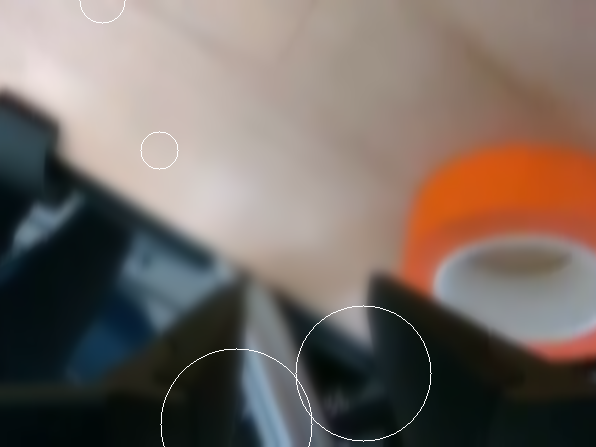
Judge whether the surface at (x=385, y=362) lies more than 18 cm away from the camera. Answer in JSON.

{"value": false}

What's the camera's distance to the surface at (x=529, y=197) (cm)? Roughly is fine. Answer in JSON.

{"value_cm": 11}

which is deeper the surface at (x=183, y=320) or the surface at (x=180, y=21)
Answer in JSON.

{"value": "surface at (x=180, y=21)"}

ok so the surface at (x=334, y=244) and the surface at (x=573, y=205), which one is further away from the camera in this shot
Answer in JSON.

{"value": "surface at (x=334, y=244)"}

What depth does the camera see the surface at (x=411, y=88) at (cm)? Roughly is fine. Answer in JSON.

{"value_cm": 13}

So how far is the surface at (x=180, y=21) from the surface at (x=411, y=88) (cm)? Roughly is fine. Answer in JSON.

{"value_cm": 7}

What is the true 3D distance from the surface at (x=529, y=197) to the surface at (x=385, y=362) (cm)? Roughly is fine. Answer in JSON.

{"value_cm": 5}

